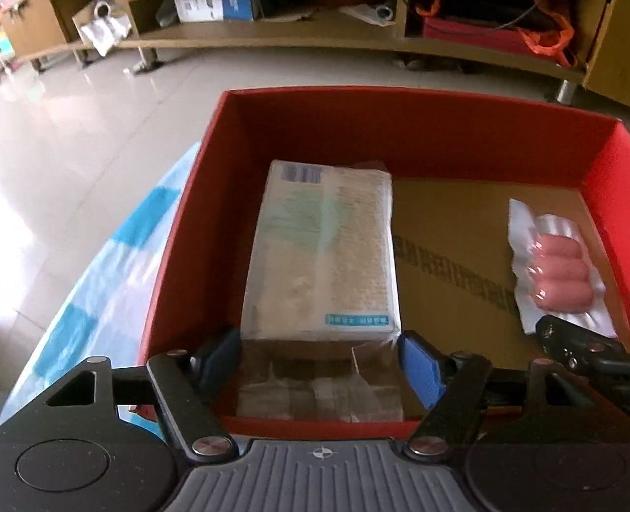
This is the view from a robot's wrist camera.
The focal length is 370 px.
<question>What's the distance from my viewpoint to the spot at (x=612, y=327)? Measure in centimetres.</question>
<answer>16.6 centimetres.</answer>
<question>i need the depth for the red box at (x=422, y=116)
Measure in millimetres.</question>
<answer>210 millimetres.</answer>
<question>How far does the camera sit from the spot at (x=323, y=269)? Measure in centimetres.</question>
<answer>16.8 centimetres.</answer>
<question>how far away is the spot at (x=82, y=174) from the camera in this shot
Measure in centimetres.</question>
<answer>70.6 centimetres.</answer>
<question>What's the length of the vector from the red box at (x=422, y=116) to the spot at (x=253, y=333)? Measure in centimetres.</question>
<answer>16.1 centimetres.</answer>
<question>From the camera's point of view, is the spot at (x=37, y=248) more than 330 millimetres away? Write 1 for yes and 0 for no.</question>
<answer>1</answer>
